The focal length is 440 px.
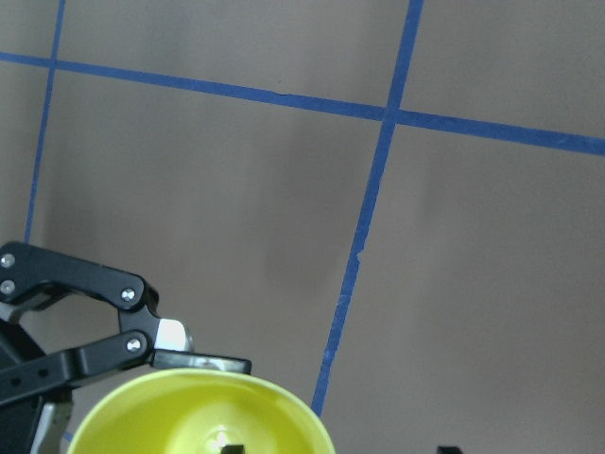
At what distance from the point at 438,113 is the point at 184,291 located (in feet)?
0.868

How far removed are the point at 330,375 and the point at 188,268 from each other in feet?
0.524

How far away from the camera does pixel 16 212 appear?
518 millimetres

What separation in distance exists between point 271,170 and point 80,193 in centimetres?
23.8

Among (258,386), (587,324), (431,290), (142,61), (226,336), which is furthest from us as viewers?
(142,61)

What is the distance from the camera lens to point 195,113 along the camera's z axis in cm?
39.2

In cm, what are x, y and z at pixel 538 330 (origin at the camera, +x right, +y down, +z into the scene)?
(14.7, 6.6, 27.1)

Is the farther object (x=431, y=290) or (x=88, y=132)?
(x=88, y=132)

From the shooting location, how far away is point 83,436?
145 mm

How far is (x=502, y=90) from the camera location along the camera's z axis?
0.277m

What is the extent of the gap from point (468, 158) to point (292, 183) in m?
0.132

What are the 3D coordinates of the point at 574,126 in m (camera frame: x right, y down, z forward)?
(0.162, -0.059, 0.260)

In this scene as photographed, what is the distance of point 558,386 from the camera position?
267mm

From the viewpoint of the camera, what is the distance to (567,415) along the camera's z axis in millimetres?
265

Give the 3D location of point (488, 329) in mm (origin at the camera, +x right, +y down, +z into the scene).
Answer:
(121, 68, 284)

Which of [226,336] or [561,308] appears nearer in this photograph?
[561,308]

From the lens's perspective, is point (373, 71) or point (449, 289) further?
point (373, 71)

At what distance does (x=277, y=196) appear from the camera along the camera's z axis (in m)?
0.354

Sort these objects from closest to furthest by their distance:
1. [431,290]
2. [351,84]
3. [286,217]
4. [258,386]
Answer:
[258,386] < [431,290] < [351,84] < [286,217]

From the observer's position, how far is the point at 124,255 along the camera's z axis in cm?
43.7

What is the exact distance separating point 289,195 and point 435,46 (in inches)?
5.89

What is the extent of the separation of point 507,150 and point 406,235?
8.4 cm

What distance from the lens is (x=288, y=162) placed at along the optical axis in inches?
13.72
